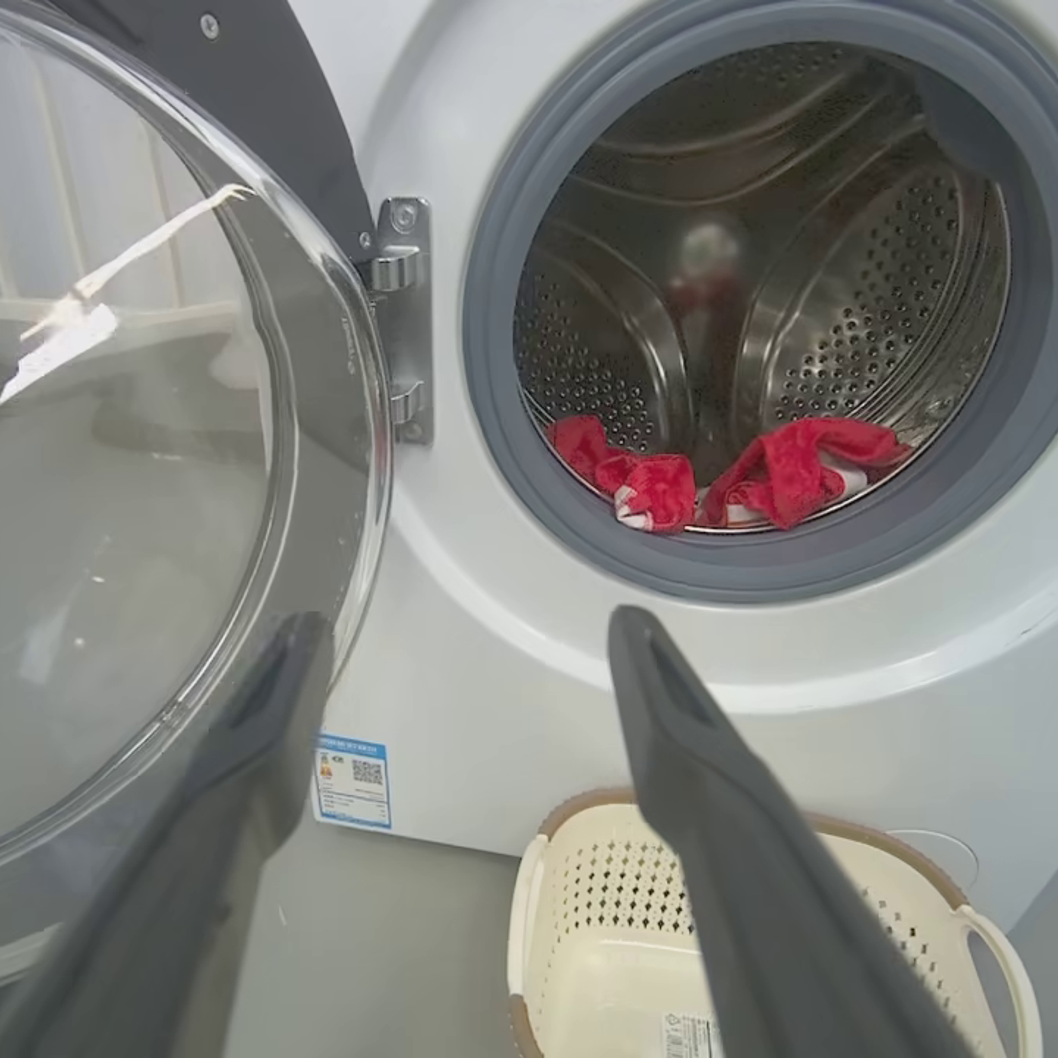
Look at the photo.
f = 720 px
Work out how long the red garment at pixel (816, 457) is. A rough figure will do.
5 in
What's the camera's distance to the red garment at pixel (816, 457)? A rough figure will do.
20 in
In this image, is the red garment at pixel (816, 457) narrower than 2 in?
No
